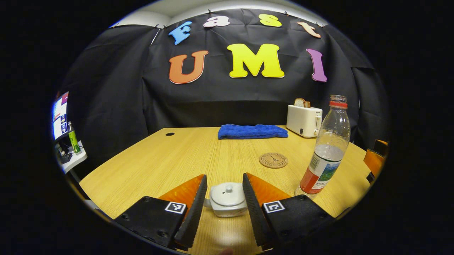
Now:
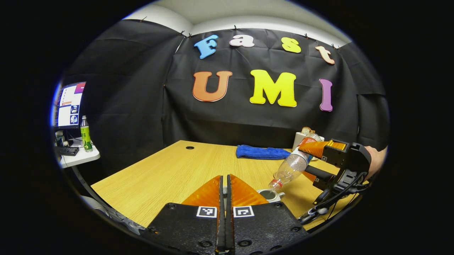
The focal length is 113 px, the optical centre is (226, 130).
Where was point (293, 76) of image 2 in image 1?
[276, 46]
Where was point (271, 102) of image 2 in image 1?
[254, 74]
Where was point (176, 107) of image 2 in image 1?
[156, 96]
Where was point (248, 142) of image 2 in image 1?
[234, 121]
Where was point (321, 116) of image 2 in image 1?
[314, 87]
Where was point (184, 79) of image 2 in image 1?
[160, 66]
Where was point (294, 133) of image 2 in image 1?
[286, 106]
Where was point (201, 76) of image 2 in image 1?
[177, 60]
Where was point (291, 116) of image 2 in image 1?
[280, 87]
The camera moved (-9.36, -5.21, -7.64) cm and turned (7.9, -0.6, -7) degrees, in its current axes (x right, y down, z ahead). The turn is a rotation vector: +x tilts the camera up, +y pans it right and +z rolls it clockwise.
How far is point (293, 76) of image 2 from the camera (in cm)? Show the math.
In image 1: (276, 46)
Lens distortion: too large to triangulate
Estimated depth ≈ 63.9 cm
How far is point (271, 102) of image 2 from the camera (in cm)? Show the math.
In image 1: (254, 74)
Lens distortion: too large to triangulate
Estimated depth ≈ 70.1 cm
